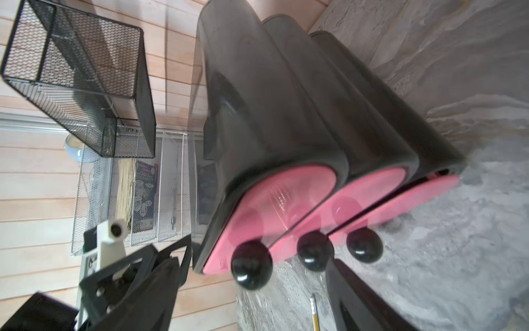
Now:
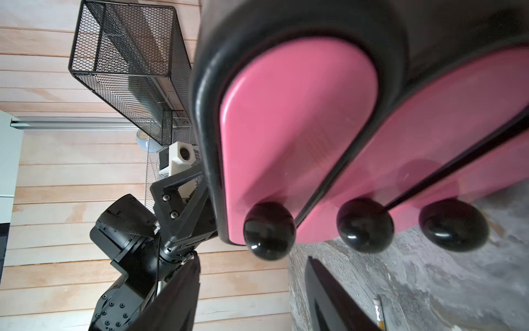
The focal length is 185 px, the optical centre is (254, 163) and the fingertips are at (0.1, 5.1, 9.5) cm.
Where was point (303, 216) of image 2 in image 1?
[273, 245]
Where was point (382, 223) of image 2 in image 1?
[327, 249]
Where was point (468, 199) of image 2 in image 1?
[371, 227]
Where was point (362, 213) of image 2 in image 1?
[312, 244]
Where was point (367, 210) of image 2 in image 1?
[318, 241]
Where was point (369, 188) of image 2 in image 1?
[319, 225]
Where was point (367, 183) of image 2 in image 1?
[317, 222]
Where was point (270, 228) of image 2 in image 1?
[255, 262]
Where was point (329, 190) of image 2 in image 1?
[294, 228]
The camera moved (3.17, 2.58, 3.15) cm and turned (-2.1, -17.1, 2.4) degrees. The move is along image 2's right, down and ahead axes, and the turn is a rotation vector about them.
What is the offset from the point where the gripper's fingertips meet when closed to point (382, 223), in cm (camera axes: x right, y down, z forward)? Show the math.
In image 1: (327, 249)
Lens distortion: small, but non-square pixels can throw off triangulation
Depth ≈ 9.5 cm
Right of the camera ≈ 6.6 cm
Down from the camera ≈ 2.9 cm
Offset = (right, down, depth) - fingertips = (6.6, 2.9, 9.5) - (0.1, 5.1, 9.5) = (6.5, -2.2, 0.0) cm
Between the fingers? no
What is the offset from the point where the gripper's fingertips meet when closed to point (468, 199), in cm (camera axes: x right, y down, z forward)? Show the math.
In image 1: (371, 227)
Lens distortion: small, but non-square pixels can throw off triangulation
Depth ≈ 11.0 cm
Right of the camera ≈ 12.8 cm
Down from the camera ≈ 2.0 cm
Offset = (right, down, depth) - fingertips = (12.8, 2.0, 11.0) - (0.1, 5.1, 9.5) = (12.7, -3.1, 1.5) cm
Between the fingers? no
